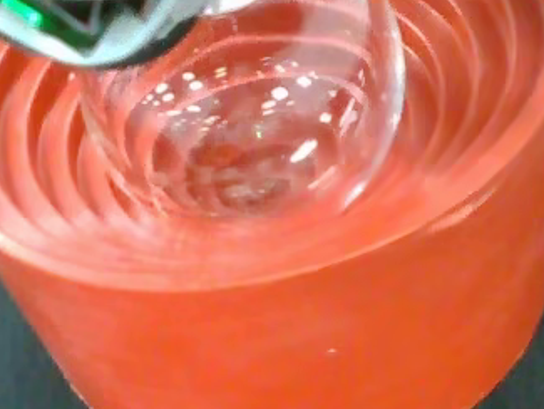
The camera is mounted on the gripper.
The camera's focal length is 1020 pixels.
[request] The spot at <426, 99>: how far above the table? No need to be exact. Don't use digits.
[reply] Four centimetres
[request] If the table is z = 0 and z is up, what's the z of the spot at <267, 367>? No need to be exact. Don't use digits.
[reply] Three centimetres
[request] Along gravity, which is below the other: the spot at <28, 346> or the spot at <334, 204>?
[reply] The spot at <28, 346>
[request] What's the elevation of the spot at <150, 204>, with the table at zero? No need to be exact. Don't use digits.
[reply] Four centimetres
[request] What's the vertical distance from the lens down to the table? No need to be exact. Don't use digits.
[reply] Fourteen centimetres
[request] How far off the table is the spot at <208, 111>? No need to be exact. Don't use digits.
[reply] Five centimetres
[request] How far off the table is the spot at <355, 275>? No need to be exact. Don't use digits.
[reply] Five centimetres
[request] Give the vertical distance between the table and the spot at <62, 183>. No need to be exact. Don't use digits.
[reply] Four centimetres
